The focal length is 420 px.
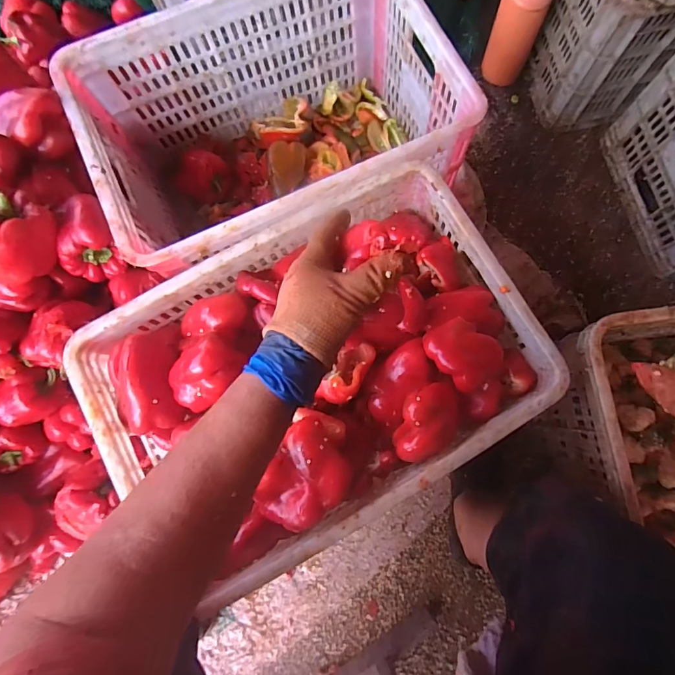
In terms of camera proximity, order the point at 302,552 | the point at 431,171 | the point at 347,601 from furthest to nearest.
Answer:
the point at 347,601 > the point at 431,171 > the point at 302,552

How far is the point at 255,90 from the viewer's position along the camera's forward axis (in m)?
0.77

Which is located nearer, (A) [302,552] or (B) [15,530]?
(A) [302,552]

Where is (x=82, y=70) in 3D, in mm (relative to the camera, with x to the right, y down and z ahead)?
(-361, -385, 629)

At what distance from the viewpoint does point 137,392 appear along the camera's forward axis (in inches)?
19.90

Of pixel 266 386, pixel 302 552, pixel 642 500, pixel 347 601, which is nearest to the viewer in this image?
pixel 266 386

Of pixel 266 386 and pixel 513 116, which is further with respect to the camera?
pixel 513 116

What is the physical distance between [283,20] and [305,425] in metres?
0.64

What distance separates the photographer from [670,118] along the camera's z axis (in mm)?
643

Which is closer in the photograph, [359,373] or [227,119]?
[359,373]

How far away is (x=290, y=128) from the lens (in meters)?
0.80

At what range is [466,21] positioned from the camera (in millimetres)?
866

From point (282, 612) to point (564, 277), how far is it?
0.78 metres

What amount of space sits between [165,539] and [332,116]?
0.81m

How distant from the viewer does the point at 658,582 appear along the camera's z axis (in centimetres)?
30.8

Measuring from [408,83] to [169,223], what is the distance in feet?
1.57

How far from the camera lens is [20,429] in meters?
0.67

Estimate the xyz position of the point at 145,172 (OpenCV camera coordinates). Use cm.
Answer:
(-33.5, -29.5, 77.5)

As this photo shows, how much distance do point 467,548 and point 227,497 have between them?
485 mm

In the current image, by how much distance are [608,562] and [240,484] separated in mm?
292

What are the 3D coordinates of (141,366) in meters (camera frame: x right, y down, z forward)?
(-0.221, 0.032, 0.511)

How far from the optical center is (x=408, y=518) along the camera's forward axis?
731mm

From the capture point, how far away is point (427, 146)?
0.55m
